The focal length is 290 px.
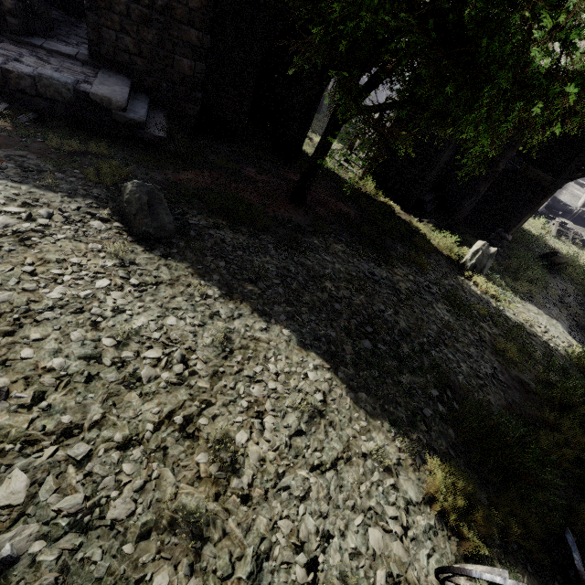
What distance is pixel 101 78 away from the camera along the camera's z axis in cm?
848

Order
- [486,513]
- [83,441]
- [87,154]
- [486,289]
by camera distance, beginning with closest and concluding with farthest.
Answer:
[83,441]
[486,513]
[87,154]
[486,289]

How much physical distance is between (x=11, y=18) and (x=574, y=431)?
1758 cm

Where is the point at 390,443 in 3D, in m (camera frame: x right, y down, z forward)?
(1.52, 2.34, 4.52)

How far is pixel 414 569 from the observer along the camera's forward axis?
338cm

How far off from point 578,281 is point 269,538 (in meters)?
22.8

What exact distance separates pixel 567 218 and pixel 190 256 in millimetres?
34431

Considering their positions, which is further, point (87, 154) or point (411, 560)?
point (87, 154)

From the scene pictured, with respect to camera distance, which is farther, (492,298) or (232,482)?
(492,298)

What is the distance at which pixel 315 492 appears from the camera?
353cm

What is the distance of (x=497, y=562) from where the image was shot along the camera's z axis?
3.59m

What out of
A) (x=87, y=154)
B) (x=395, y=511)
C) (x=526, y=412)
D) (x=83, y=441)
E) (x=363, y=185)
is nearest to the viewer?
(x=83, y=441)

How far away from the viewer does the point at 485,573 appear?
9.13 feet

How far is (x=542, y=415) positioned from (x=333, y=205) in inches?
349

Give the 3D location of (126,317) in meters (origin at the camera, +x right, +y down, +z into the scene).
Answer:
(-2.41, 0.36, 4.25)

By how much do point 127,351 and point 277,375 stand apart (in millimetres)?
2132

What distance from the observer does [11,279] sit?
157 inches

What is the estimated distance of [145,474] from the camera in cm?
299

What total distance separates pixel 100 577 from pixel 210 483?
107 centimetres

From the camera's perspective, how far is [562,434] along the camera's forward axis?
6.49 meters

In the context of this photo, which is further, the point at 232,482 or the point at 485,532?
the point at 485,532

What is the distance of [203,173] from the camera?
903 cm

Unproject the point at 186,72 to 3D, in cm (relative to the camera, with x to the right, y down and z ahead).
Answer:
(-352, -733, 976)
